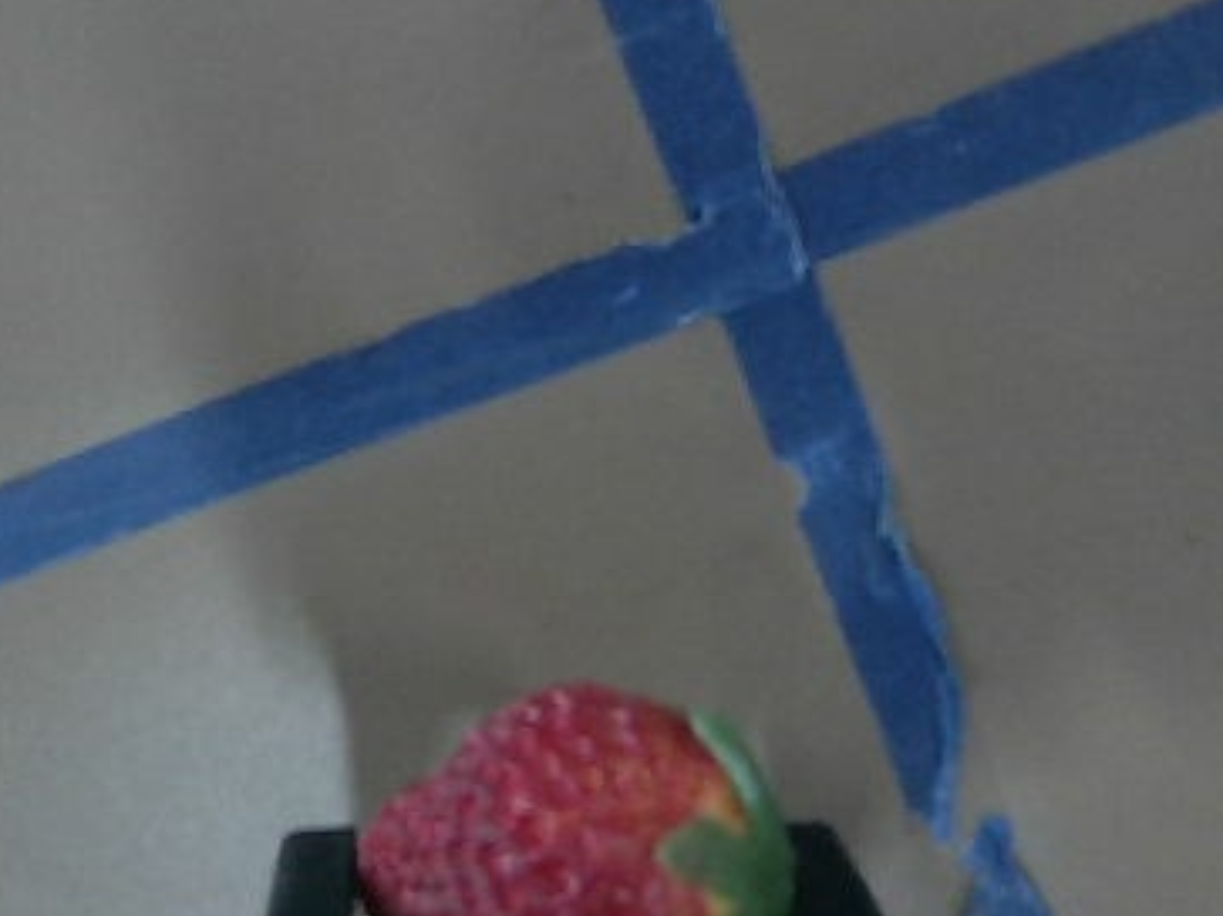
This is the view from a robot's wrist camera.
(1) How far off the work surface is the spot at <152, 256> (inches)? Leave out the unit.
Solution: 0.0
